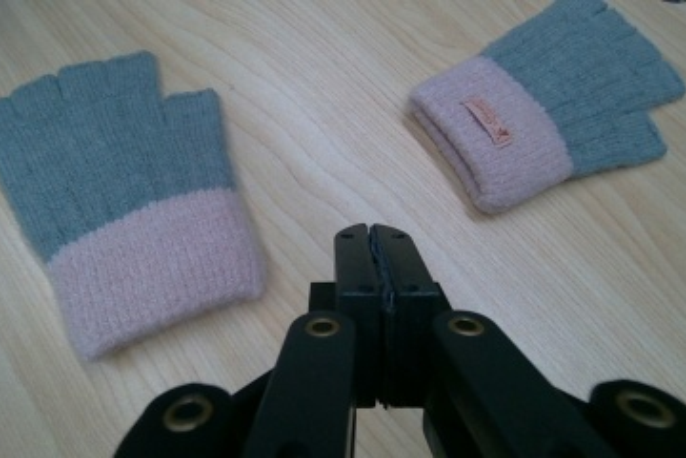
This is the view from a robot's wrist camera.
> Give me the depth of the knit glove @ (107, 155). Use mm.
194 millimeters.
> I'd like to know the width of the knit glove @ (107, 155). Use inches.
3.7 inches.
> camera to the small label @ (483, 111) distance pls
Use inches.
8.1 inches.
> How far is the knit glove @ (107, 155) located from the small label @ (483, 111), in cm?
18.3 centimeters.
